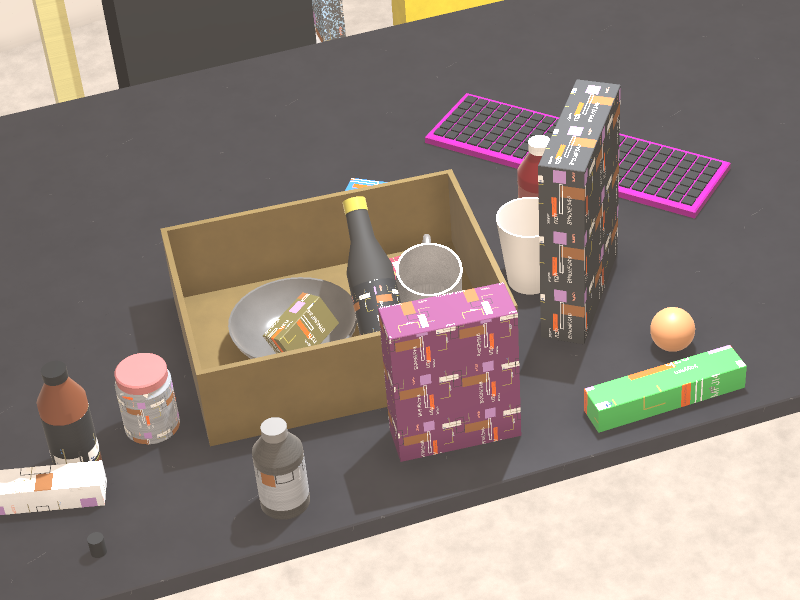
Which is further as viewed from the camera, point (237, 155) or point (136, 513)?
point (237, 155)

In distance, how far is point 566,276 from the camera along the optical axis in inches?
86.32

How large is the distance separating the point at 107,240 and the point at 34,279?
12.2cm

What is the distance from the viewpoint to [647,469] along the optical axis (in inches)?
131.97

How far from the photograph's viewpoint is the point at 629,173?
2.505 metres

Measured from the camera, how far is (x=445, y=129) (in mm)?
2619

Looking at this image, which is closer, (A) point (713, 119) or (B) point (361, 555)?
(A) point (713, 119)

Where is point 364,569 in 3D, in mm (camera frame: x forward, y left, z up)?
(3207, 65, -495)

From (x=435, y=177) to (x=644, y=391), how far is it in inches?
17.25

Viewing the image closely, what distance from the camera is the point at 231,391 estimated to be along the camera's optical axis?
2112mm

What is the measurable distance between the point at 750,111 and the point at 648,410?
68.5 centimetres

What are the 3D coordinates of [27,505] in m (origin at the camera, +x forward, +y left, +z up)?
(2.085, 0.445, -0.245)

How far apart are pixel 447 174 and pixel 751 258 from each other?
1.404 feet

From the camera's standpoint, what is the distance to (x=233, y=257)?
2.358 metres

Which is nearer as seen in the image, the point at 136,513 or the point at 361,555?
the point at 136,513

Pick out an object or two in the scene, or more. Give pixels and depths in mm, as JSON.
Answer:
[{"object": "cap", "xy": [97, 545], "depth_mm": 2017}]

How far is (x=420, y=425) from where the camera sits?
6.844ft

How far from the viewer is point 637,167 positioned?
2.515 m
